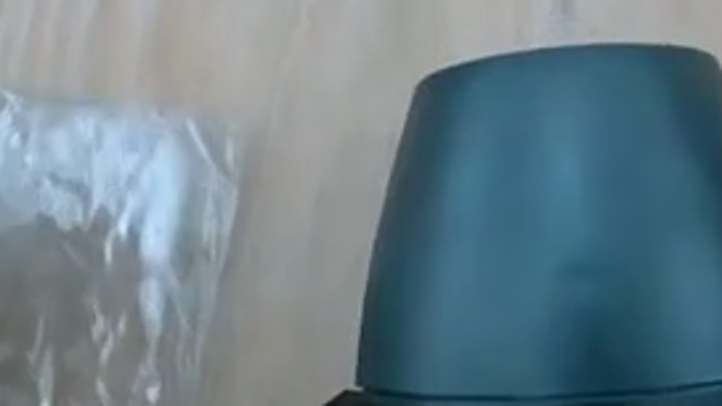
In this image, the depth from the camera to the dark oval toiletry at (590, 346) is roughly 7 cm.
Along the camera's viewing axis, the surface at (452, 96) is 9 cm out.
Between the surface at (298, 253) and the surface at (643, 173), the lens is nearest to the surface at (643, 173).
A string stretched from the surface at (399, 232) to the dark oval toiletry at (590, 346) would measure 2 cm.
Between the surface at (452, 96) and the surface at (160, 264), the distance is 6 cm.
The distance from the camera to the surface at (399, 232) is 9 cm.
